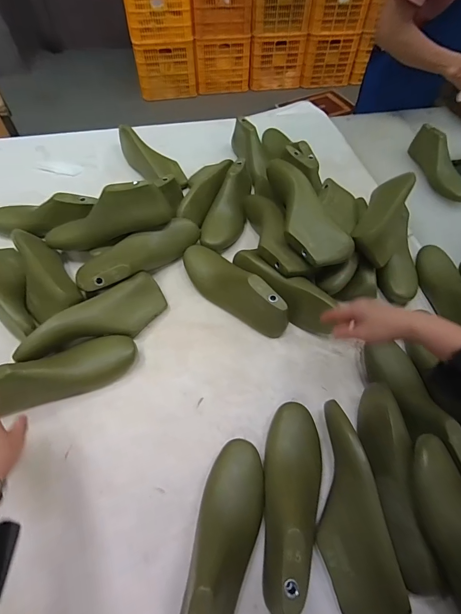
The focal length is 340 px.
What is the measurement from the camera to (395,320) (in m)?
0.395

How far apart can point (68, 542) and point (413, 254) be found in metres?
0.786

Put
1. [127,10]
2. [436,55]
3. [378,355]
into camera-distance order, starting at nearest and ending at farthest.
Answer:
[378,355]
[436,55]
[127,10]

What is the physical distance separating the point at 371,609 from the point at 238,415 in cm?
28.6

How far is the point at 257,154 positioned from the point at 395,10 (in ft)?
1.774

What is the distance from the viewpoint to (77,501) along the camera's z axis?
0.495m

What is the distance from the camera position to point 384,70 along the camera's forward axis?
3.351 ft

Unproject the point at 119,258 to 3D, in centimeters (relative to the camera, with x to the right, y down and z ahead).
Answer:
(-20.0, -9.0, 62.0)

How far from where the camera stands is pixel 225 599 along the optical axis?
1.283ft

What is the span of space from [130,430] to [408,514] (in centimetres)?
41.2

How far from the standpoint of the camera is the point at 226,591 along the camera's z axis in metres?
0.394

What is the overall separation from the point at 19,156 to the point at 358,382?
1013 millimetres

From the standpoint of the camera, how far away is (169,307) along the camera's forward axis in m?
0.657

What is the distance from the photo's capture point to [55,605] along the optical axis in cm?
43.5

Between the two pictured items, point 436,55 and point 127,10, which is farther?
point 127,10

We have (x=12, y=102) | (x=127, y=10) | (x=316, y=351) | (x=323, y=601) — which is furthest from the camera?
(x=127, y=10)

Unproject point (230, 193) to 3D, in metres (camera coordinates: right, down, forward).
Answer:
(0.001, -0.255, 0.748)

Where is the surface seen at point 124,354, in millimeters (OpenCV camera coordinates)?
(-176, 78, 575)

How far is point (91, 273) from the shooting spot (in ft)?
2.016

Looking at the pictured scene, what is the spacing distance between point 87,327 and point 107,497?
0.255 meters

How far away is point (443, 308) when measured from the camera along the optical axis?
61.5 cm

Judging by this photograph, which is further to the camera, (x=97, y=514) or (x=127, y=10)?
(x=127, y=10)

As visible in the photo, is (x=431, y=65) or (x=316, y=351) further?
(x=431, y=65)
